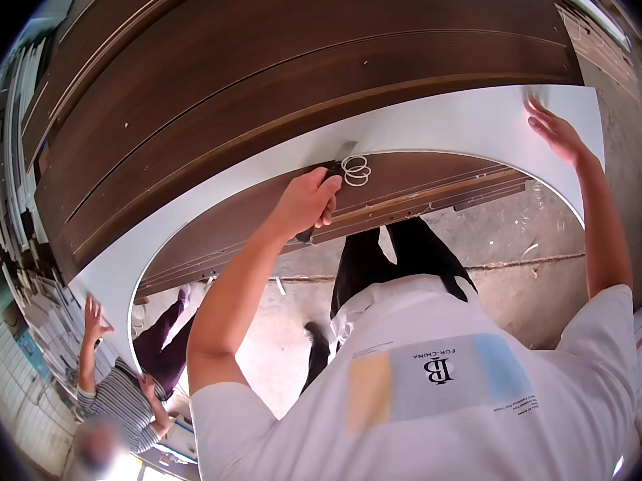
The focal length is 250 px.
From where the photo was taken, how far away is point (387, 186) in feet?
1.466

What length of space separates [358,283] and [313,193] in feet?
1.084

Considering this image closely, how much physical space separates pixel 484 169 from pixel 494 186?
0.089 meters

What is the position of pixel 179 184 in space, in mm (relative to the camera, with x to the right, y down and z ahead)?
(-300, -119, 452)

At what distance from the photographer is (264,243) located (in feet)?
1.188

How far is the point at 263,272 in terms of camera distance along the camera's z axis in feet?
1.221

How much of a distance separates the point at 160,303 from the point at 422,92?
6.899ft

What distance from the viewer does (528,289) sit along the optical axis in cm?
153.6

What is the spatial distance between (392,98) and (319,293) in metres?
1.332

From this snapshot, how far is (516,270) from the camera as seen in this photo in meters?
1.505

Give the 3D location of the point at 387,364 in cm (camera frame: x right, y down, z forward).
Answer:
(7.2, 13.6, 24.0)

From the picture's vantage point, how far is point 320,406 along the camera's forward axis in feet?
0.730

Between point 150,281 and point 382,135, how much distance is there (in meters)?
0.696

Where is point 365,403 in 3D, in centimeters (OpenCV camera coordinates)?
(4.2, 16.1, 20.1)

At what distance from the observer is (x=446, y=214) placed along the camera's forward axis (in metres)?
1.373

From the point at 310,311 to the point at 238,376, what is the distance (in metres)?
1.354

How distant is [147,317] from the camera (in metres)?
1.815

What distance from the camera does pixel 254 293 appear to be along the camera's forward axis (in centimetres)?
36.9
